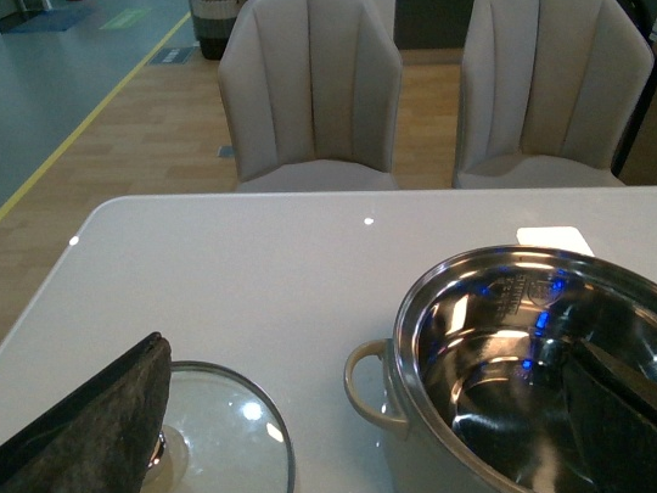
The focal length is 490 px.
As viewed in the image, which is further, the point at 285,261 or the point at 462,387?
the point at 285,261

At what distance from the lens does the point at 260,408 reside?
0.47 metres

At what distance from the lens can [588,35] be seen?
1.28 metres

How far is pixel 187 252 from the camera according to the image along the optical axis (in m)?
0.68

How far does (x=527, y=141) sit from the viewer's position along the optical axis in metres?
1.46

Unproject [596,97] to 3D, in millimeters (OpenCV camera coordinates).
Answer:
(727, -402, 1326)

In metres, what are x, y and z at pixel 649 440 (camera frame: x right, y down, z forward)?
(0.051, 0.031, 0.077)

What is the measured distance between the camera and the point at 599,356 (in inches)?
3.60

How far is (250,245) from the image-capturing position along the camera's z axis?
68.8cm

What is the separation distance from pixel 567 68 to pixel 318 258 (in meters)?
1.05

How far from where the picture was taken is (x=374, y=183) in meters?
1.36

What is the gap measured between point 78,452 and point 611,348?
0.42m

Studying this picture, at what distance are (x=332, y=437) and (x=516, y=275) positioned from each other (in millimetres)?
219

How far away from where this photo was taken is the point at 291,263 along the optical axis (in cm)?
65.3

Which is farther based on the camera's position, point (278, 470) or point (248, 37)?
point (248, 37)

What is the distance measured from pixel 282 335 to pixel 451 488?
286mm

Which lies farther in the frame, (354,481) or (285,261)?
(285,261)

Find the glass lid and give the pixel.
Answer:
[229, 438]
